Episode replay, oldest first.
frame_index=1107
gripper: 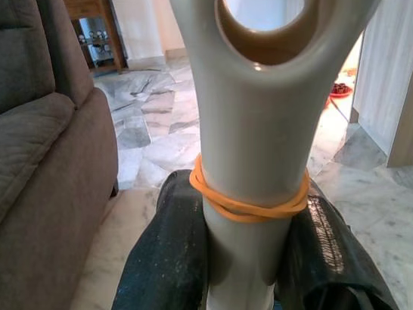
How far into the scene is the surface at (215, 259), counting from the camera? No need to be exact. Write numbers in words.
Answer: seven centimetres
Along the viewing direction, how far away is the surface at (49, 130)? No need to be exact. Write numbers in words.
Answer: eighty-seven centimetres
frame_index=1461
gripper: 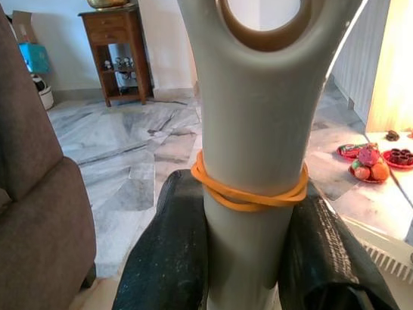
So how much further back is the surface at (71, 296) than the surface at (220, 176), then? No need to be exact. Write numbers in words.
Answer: eighty-three centimetres
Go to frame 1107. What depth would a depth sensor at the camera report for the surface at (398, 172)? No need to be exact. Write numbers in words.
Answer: one hundred twenty-nine centimetres
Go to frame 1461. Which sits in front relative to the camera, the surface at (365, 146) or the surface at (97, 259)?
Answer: the surface at (97, 259)
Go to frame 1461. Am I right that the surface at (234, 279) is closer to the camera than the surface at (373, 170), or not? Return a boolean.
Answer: true
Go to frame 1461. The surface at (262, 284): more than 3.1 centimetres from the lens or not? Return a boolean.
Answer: true
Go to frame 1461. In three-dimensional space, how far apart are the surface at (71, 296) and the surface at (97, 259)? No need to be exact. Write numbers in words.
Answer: twenty-seven centimetres
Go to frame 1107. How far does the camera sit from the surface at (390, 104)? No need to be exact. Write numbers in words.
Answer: one hundred twenty-six centimetres
